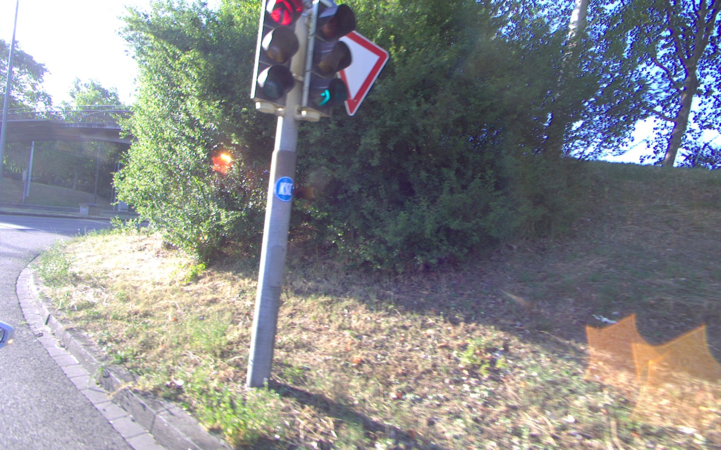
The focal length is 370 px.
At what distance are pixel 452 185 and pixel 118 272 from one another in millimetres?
6078

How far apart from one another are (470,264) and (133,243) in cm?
1001

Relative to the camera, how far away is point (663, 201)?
778cm

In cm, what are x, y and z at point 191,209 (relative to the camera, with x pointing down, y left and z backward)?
(-49, 330, -717)

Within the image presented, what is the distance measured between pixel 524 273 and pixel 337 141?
3241mm

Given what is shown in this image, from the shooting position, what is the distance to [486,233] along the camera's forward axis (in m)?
5.21

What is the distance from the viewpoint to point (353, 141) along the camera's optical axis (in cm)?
583

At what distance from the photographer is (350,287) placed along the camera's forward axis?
5.45 m

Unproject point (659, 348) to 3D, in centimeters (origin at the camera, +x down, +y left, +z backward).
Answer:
(105, -285, -355)

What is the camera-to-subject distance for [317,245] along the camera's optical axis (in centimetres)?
660

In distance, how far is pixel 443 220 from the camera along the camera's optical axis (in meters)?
5.43

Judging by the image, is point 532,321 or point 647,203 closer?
point 532,321

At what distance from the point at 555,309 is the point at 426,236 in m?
1.78

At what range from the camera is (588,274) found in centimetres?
500

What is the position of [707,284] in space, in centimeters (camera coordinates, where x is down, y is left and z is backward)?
(57, -416, -446)

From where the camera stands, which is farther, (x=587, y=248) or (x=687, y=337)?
(x=587, y=248)

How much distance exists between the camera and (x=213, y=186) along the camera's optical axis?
23.5ft

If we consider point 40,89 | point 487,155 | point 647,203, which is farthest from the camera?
point 40,89

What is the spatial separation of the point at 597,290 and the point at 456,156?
252cm

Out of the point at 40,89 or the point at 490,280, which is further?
the point at 40,89

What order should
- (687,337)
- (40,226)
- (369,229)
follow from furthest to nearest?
(40,226) → (369,229) → (687,337)

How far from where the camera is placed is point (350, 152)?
588cm

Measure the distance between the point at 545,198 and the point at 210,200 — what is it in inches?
232
